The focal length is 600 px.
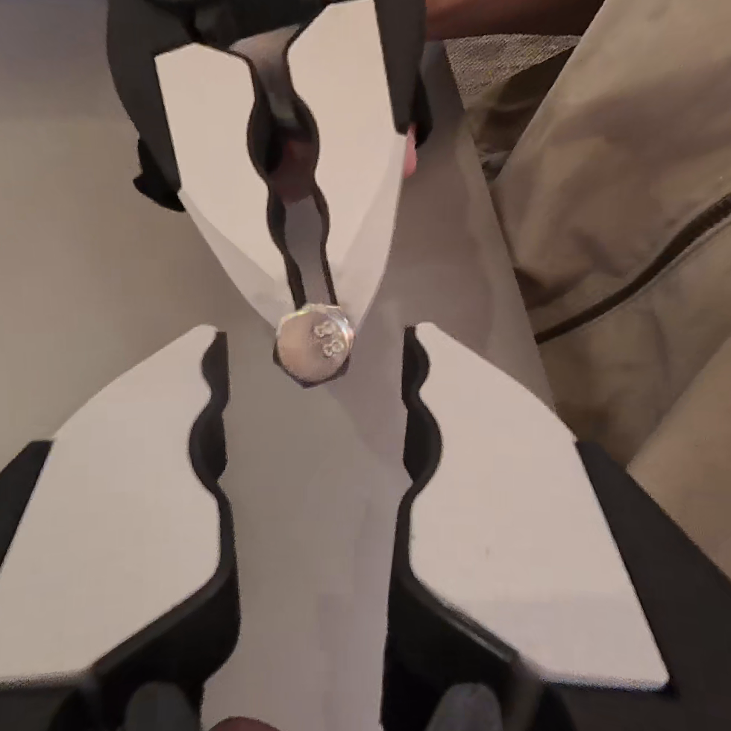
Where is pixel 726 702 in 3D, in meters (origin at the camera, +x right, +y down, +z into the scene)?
(0.035, 0.033, 0.062)

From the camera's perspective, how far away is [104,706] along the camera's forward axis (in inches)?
2.40

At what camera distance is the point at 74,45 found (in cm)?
31.9

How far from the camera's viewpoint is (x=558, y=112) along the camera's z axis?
296mm

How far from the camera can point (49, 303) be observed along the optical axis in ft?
0.897

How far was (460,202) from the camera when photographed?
1.063ft

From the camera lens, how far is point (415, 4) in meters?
0.166

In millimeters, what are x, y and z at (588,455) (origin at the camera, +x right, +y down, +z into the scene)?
(33, 13, 93)

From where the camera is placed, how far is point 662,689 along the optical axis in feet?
0.206

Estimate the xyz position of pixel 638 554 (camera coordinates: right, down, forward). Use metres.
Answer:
(0.033, 0.023, 0.077)

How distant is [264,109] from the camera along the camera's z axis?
0.567 ft

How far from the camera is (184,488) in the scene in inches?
3.22
